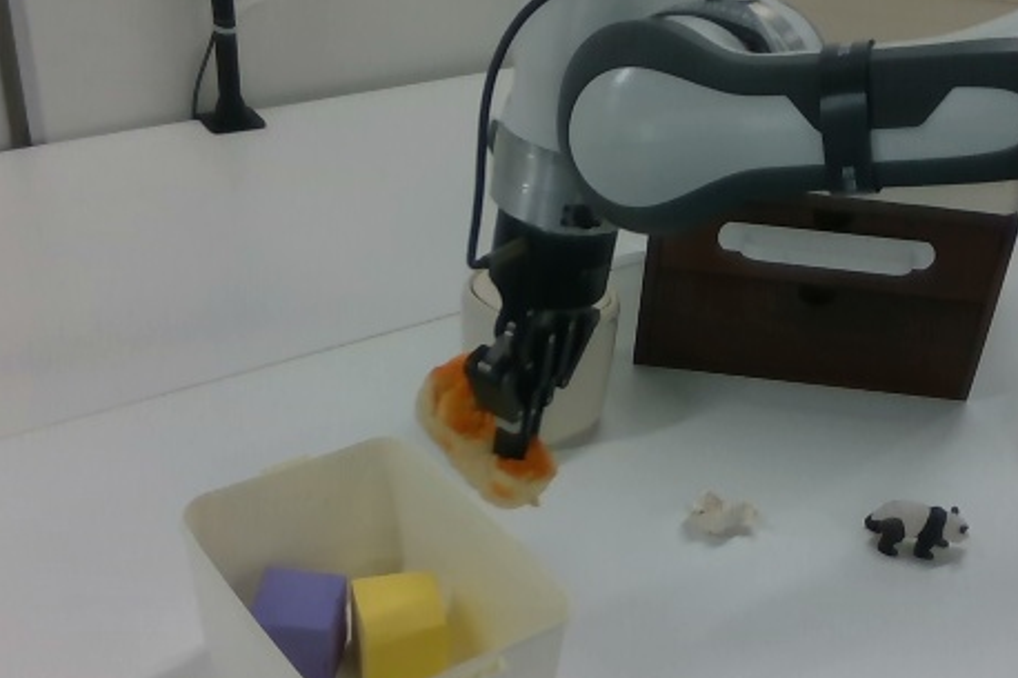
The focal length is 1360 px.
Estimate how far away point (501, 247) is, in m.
0.81
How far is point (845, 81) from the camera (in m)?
0.59
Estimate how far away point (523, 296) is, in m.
0.81
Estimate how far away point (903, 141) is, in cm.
59.5
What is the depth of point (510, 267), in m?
0.81
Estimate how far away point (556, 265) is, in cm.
79.6
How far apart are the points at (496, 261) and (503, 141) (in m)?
0.08
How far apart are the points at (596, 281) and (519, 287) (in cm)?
4.7
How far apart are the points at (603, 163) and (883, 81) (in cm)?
13.4
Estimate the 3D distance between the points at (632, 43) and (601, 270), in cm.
20.7
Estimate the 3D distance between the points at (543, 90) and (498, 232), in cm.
10.1
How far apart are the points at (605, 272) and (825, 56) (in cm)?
25.2
